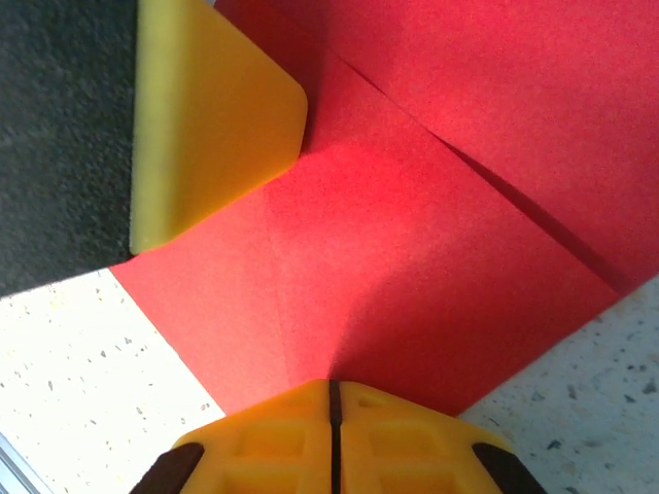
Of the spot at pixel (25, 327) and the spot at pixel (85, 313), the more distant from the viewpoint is the spot at pixel (25, 327).
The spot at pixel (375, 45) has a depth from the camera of 72 millimetres.
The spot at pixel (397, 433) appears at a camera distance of 70 millimetres.
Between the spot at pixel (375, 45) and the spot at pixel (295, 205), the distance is 35 millimetres.
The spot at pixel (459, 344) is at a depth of 76 millimetres.
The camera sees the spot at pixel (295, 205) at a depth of 88 millimetres.
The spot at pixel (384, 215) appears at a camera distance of 78 millimetres.
